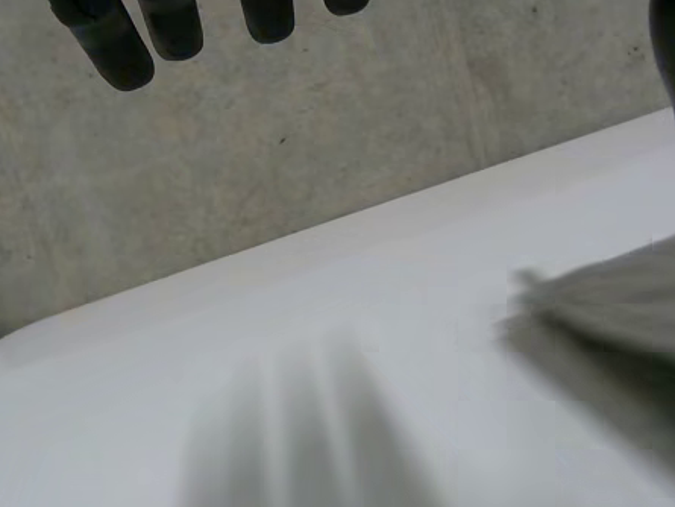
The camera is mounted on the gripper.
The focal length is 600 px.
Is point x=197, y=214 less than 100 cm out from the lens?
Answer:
Yes.
